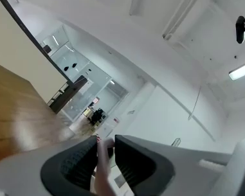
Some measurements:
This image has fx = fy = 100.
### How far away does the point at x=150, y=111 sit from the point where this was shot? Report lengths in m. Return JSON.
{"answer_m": 1.866}

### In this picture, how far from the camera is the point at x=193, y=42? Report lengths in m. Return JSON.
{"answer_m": 1.973}

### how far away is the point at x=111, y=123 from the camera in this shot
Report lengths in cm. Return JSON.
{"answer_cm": 268.6}

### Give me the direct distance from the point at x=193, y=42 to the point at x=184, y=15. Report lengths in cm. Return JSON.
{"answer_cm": 72.7}

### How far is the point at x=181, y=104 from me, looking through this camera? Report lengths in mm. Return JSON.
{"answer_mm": 2005}

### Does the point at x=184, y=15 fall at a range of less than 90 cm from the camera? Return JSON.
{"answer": false}

